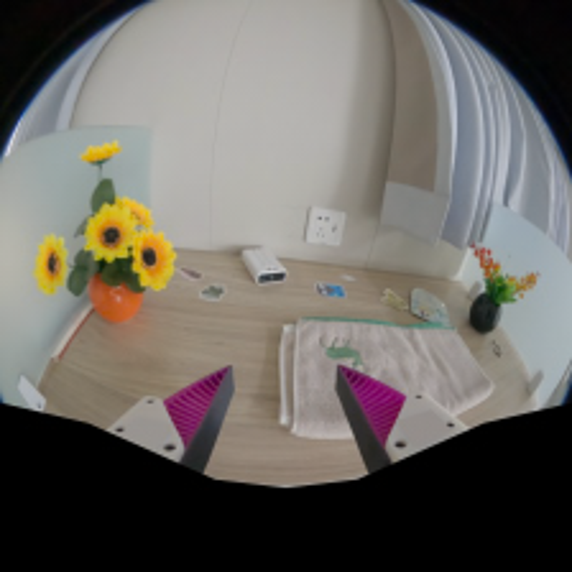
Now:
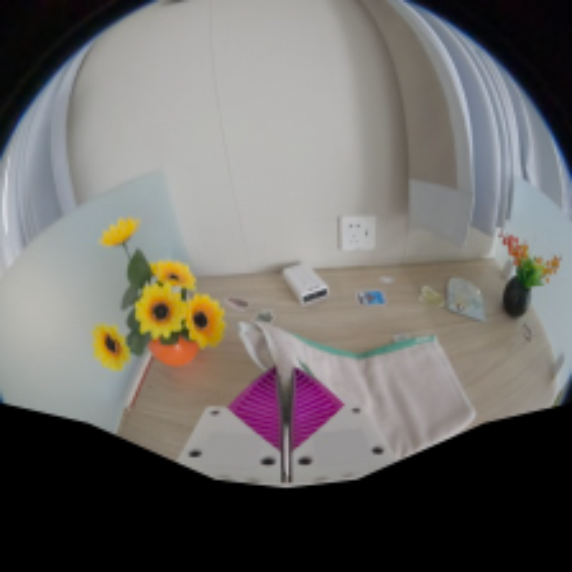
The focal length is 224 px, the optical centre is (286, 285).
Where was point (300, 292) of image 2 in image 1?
[256, 271]
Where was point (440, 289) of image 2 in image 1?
[404, 296]
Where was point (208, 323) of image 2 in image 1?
[156, 262]
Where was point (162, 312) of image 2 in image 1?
[112, 236]
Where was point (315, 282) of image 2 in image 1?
[274, 264]
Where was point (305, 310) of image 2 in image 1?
[259, 290]
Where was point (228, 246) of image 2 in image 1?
[193, 217]
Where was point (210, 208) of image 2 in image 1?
[186, 174]
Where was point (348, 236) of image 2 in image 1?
[315, 228]
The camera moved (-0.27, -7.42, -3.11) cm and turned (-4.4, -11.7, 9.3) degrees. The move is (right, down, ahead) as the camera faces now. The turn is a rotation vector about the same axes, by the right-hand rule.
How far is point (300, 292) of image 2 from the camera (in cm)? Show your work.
In image 1: (256, 271)
Lens distortion: small
Without the rotation = (256, 271) rotated by (4.4, 11.7, -9.3) degrees = (298, 255)
Disparity in y = 255 - 292 = -37 px
Pixels from centre = 255 - 285 = -30 px
Depth = (focal length × move down - pixels from centre × move ahead) / disparity = (224 × (-7.42) - (-30) × (-3.11)) / (-37) = (-1662.08 - 93.3) / (-37) = -1755.38 / (-37) = 47.4 cm
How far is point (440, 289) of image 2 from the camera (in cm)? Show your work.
In image 1: (404, 296)
Lens distortion: too large to triangulate
Depth ≈ 44.8 cm
